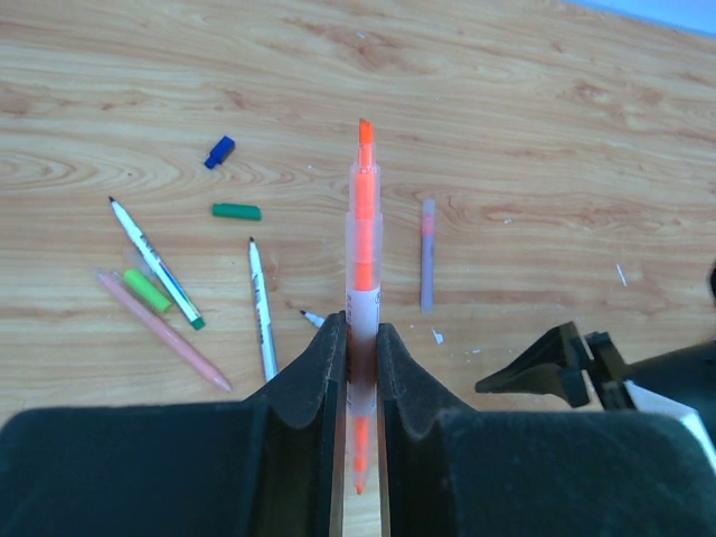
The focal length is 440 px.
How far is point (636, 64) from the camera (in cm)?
63.0
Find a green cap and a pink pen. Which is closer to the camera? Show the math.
Green cap: at (219, 209), depth ≈ 38.4 cm
Pink pen: at (162, 330), depth ≈ 34.3 cm
Comparison: 34.3 < 38.4
Closer: pink pen
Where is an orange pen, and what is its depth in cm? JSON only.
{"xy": [364, 218], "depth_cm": 11.3}
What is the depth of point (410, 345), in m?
0.408
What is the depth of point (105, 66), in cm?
40.0
